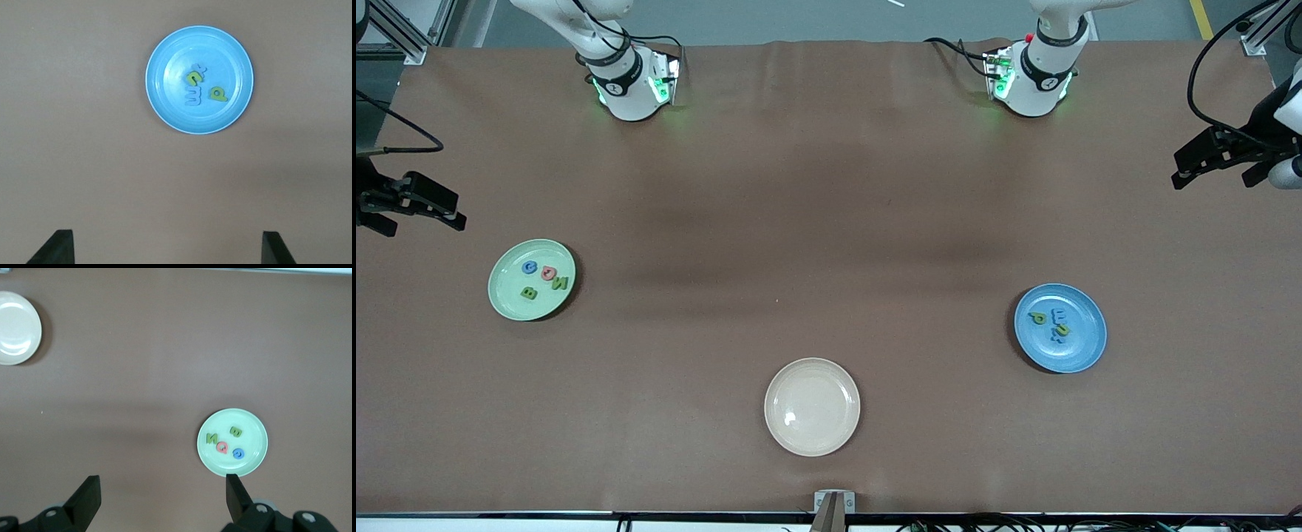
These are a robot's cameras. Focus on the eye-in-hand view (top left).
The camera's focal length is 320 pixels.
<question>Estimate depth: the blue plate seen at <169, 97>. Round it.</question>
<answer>Looks like 61 cm.</answer>
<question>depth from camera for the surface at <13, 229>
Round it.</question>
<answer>Estimated at 67 cm.</answer>
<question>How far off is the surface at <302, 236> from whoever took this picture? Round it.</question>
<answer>Maybe 64 cm.</answer>
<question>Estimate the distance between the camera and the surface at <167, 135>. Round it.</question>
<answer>It's about 63 cm away.</answer>
